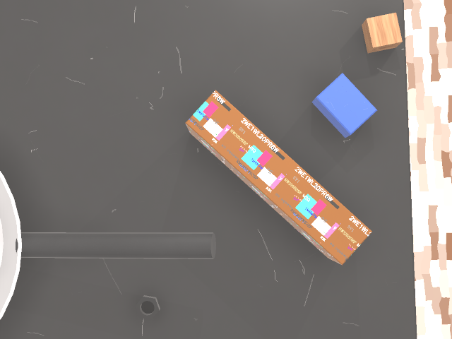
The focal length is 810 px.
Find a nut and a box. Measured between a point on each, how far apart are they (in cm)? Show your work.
Nut: pixel (140, 311), depth ≈ 73.2 cm
Box: pixel (277, 179), depth ≈ 65.4 cm
Gap in the image plane ≈ 16.8 cm
Depth gap = 73.2 - 65.4 = 7.8 cm
Straight-line distance = √(gap in the image plane² + depth gap²) = √(16.8² + 7.8²) = 18.5 cm
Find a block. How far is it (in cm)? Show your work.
Position in the image: (344, 106)
Edges: (327, 87), (361, 124)
Apparent size = √((361 - 327)² + (124 - 87)²) = 50 px
Physical size ≈ 4.4 cm
Depth = focal length × physical size / apparent size = 810 × 4.4 / 50 = 71.3 cm
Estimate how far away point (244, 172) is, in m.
0.65
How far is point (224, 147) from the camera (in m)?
0.66
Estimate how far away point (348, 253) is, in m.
0.65
